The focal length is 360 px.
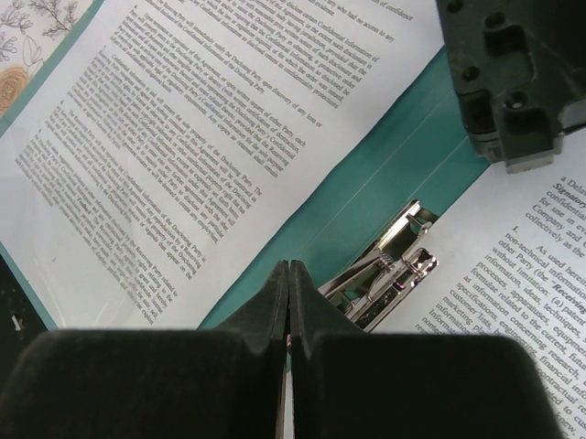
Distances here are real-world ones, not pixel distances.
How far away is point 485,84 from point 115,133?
0.721 feet

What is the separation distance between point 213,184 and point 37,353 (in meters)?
0.178

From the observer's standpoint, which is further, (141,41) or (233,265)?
(141,41)

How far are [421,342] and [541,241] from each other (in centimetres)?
15.6

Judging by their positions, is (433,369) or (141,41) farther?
(141,41)

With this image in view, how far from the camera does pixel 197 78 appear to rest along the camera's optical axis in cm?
21.8

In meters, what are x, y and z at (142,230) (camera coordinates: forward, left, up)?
(0.213, 0.090, -0.004)

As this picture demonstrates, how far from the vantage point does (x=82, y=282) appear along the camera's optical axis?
8.67 inches

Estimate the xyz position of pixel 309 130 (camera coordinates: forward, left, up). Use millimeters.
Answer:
(193, -9, 50)

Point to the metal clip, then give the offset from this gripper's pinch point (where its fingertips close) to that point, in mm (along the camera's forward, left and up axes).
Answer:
(389,269), offset (21, -47, -2)

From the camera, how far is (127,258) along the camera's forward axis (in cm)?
21.4

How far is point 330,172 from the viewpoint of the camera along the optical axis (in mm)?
187

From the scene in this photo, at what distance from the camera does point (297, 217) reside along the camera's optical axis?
18.8 centimetres

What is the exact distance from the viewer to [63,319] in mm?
220

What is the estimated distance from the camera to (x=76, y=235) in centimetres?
22.7

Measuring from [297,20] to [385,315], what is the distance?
169 mm

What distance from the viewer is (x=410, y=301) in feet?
0.545

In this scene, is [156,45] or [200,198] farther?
[156,45]
